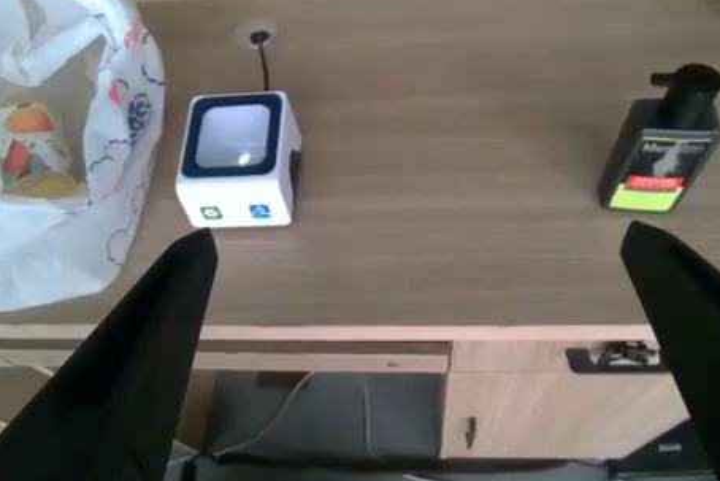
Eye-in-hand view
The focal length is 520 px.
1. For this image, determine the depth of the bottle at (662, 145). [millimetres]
391 millimetres.
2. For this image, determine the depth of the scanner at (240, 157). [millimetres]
453 millimetres.
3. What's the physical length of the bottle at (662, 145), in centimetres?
12.9 centimetres.
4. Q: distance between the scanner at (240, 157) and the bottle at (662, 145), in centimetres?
34.0 centimetres.
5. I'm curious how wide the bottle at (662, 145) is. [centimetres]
6.9 centimetres.
